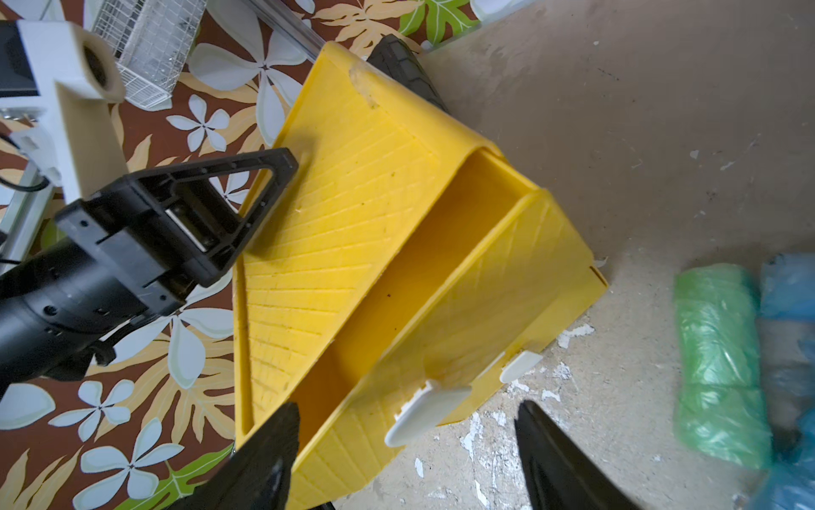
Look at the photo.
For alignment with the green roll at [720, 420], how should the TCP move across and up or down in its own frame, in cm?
right 17.8cm, down 6.3cm
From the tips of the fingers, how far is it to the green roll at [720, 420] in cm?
roughly 19.4cm
